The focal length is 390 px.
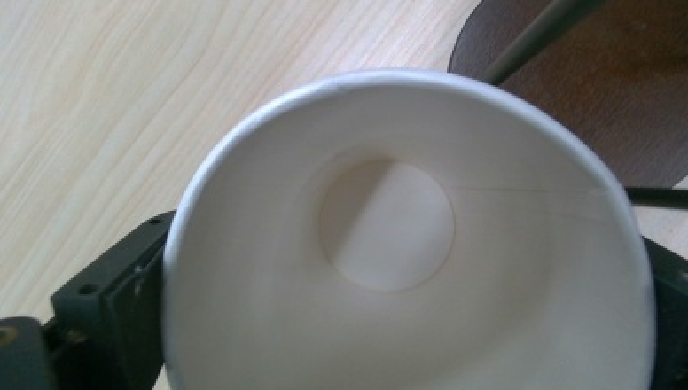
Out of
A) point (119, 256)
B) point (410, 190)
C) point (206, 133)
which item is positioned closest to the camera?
point (119, 256)

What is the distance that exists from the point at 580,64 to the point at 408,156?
82 mm

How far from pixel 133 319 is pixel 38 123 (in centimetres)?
19.2

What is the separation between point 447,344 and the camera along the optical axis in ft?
0.374

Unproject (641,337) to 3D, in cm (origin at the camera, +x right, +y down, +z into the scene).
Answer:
(5.1, 2.4, 6.6)

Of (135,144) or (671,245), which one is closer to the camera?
(671,245)

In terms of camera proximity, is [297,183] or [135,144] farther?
[135,144]

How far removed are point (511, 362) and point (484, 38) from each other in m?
0.129

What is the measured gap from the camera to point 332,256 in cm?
16.8

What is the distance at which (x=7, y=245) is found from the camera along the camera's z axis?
0.198 meters

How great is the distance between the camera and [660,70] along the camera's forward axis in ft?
0.509

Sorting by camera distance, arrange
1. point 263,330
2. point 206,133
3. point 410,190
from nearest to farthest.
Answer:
1. point 263,330
2. point 410,190
3. point 206,133

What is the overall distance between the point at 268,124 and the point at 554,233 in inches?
2.57

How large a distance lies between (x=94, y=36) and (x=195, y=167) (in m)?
0.087

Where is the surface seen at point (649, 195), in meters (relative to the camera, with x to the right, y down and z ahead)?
(0.098, 0.000, 0.125)

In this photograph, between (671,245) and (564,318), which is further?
(671,245)

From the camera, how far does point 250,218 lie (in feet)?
0.308

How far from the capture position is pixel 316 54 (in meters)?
0.181

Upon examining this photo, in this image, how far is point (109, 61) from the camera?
192mm

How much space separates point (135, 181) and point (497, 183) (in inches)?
6.69

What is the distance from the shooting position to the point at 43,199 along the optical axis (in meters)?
0.196

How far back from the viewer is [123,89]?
191mm

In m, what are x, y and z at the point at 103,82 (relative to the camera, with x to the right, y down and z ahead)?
(-0.122, -0.057, 0.192)
